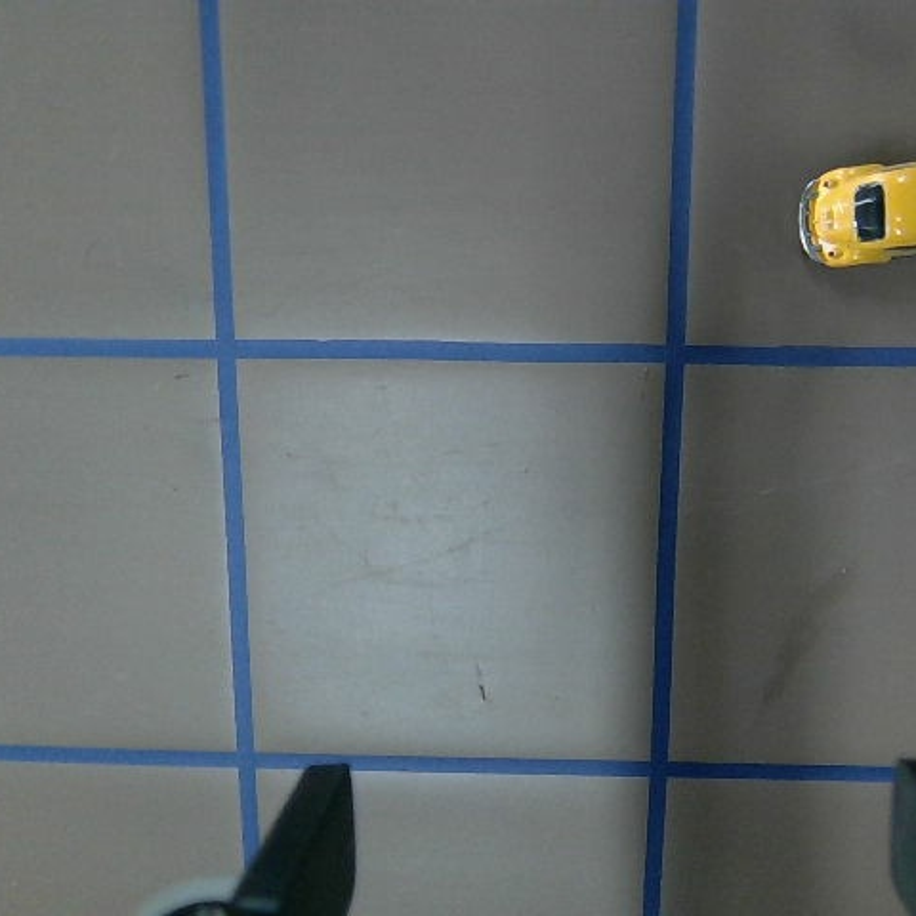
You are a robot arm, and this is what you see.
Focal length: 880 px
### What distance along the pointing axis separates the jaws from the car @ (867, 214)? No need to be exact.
0.26 m

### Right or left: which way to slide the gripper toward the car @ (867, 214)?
right

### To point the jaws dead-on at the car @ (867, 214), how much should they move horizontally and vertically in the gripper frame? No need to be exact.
right by 0.13 m / up by 0.14 m

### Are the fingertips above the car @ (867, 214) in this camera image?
no

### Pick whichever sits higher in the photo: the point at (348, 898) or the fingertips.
the fingertips

